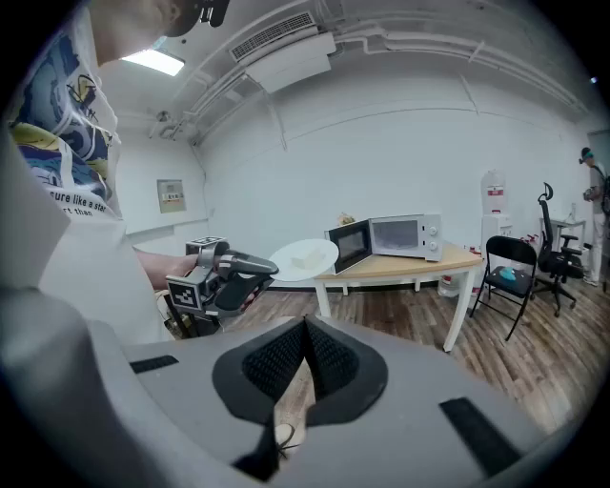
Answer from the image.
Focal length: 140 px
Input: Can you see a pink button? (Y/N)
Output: N
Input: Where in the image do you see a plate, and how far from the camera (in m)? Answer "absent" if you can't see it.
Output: 305,258, 0.29 m
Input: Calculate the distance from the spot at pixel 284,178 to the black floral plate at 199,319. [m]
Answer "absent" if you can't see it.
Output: absent
